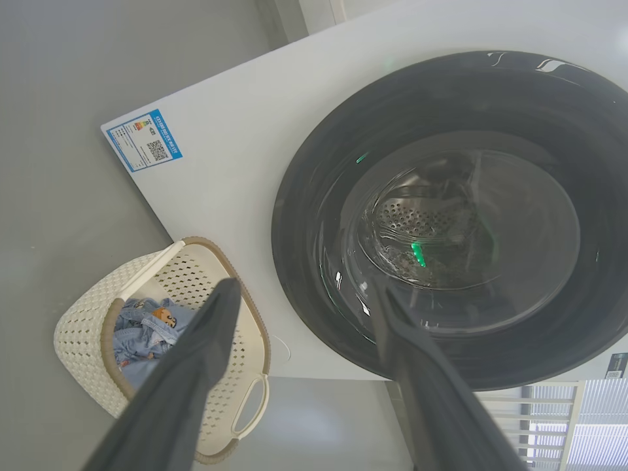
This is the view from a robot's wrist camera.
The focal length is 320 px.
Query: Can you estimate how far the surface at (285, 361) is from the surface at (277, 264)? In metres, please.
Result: My estimate is 0.289 m.
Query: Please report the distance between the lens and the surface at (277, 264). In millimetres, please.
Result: Depth: 454 mm.
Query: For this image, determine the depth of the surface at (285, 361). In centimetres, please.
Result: 65.1 cm or so.
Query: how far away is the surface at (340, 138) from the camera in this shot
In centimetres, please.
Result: The depth is 33.4 cm.
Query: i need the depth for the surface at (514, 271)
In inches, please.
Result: I'd say 17.8 in.
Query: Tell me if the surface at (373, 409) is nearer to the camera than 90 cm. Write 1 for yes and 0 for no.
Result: 0
